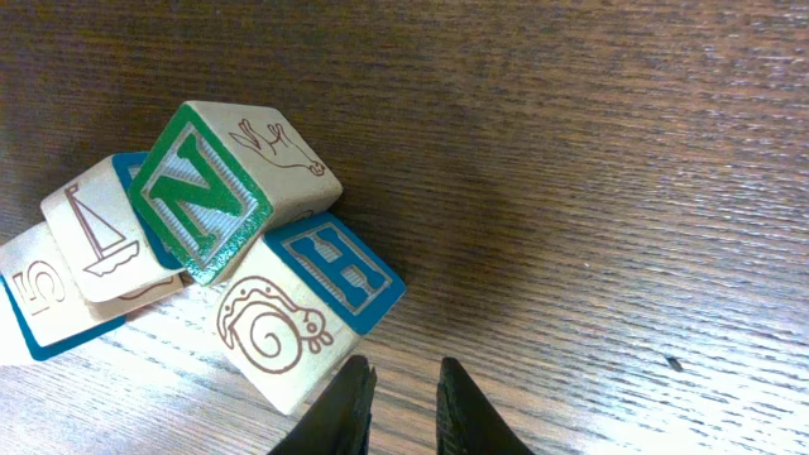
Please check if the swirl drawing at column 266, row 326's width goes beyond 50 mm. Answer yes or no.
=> no
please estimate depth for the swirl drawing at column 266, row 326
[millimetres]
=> about 88 mm
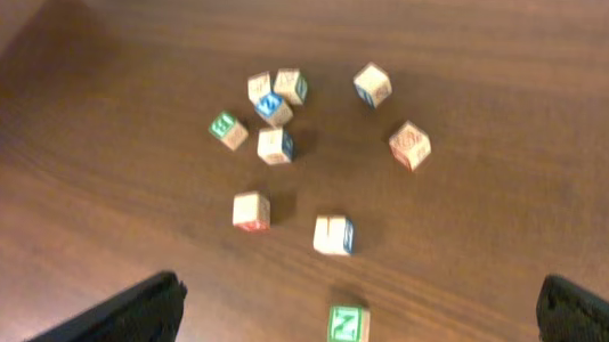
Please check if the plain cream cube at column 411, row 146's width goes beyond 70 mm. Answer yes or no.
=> no
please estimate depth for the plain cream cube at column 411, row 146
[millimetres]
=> about 382 mm
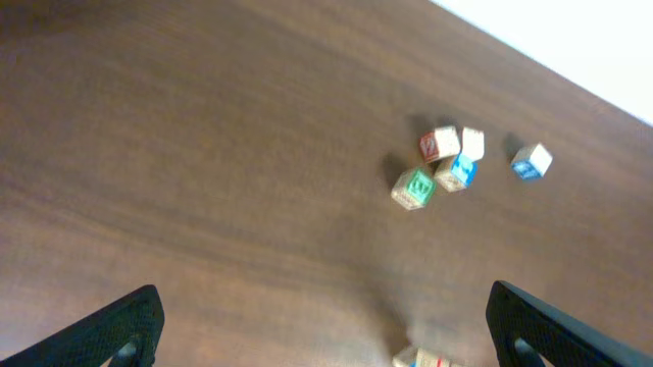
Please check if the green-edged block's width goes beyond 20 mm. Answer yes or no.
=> yes
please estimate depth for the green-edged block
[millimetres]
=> about 359 mm
